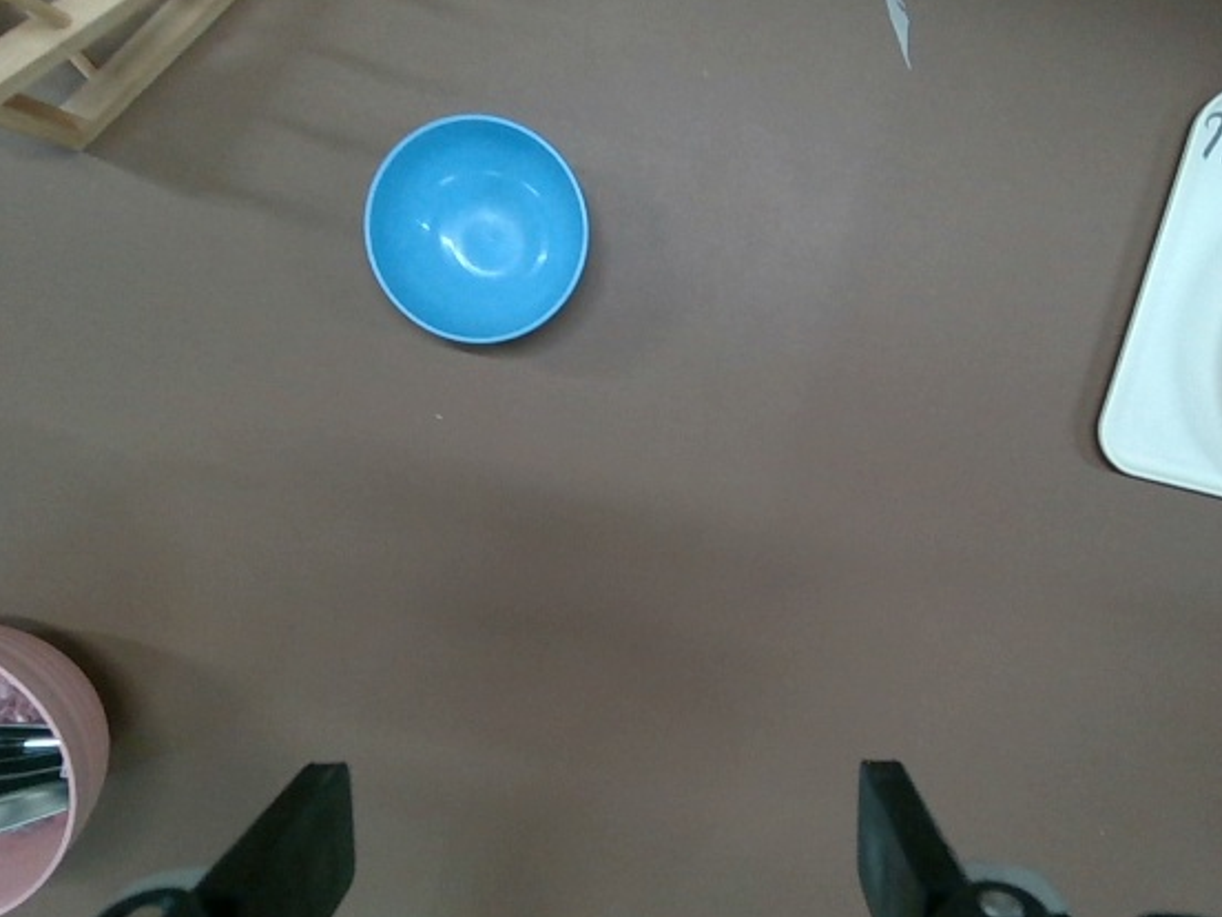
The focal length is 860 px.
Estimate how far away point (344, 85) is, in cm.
55.1
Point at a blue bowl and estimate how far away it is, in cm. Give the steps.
Location: (474, 211)
Edge pixels: (477, 116), (477, 342)
Apparent size = 342 - 116 = 226 px
Physical size: about 13.5 cm
Depth = focal length * physical size / apparent size = 860 * 13.5 / 226 = 51.4 cm
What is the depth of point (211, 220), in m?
0.562
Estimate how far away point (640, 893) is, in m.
0.644
